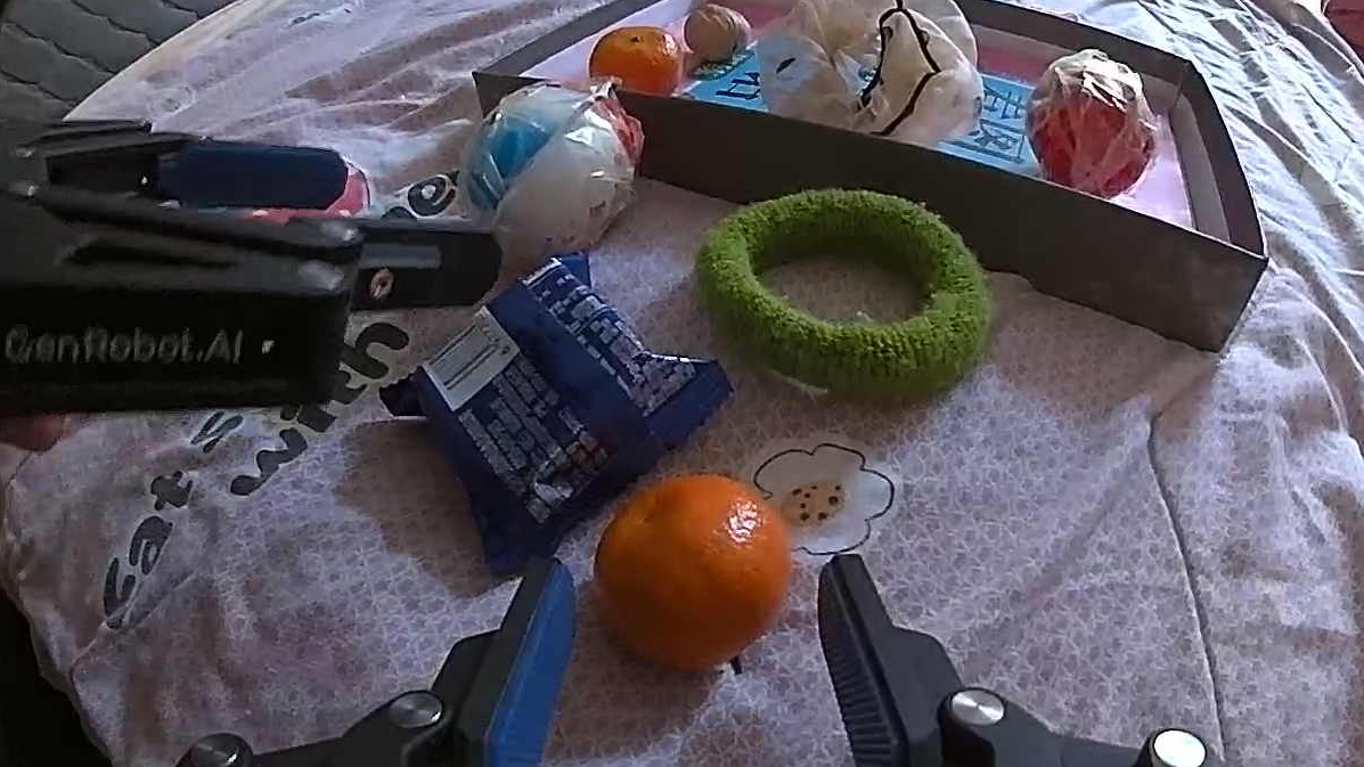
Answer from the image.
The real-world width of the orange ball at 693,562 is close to 36 mm.
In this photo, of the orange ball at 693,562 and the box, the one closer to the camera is the orange ball.
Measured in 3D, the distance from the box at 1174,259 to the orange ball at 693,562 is 169 mm.
